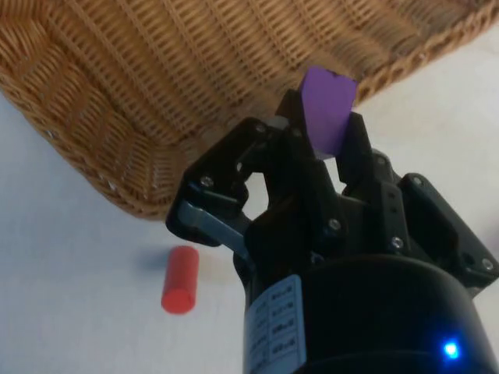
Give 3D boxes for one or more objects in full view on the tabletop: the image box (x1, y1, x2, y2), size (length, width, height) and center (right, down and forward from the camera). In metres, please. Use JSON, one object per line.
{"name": "red cylinder", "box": [161, 246, 199, 314], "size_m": [0.028, 0.027, 0.060], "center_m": [-0.060, 0.079, 0.422]}

